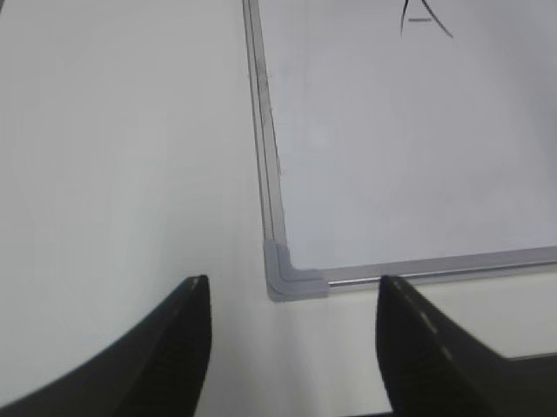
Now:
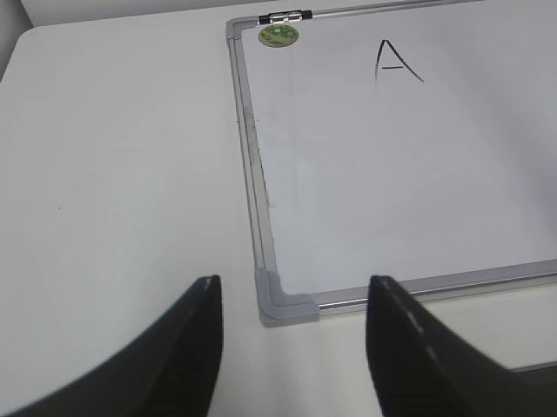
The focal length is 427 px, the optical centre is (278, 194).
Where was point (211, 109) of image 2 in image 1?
[220, 62]
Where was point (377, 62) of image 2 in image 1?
[403, 13]
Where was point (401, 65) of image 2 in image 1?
[429, 17]
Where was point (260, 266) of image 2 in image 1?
[269, 238]
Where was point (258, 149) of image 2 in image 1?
[270, 110]
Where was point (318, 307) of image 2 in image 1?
[328, 284]
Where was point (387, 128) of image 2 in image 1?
[410, 90]
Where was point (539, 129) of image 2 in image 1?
out of view
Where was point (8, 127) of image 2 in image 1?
[4, 74]
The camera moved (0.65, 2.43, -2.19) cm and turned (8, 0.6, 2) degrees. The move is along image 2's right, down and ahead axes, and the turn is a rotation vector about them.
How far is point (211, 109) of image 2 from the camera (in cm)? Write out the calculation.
Same point in image 1: (220, 62)
Lens distortion: small
Without the rotation = (220, 62) rotated by (-8, -0.6, -2) degrees = (214, 127)
Parallax in y = 127 − 109 = 18 px
Pixels from centre = 127 − 194 = -67 px
Depth = (focal length × move down − pixels from centre × move ahead) ÷ parallax = (427 × 2.43 − (-67) × (-2.19)) ÷ 18 = (1037.61 − 146.73) ÷ 18 = 890.88 ÷ 18 = 49.5 cm
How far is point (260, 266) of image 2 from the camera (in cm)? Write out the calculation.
Same point in image 1: (269, 238)
Lens distortion: small
Without the rotation = (269, 238) rotated by (-8, -0.6, -2) degrees = (267, 300)
Parallax in y = 300 − 266 = 34 px
Pixels from centre = 300 − 194 = 106 px
Depth = (focal length × move down − pixels from centre × move ahead) ÷ parallax = (427 × 2.43 − 106 × (-2.19)) ÷ 34 = (1037.61 − (-232.14)) ÷ 34 = 1269.75 ÷ 34 = 37.3 cm
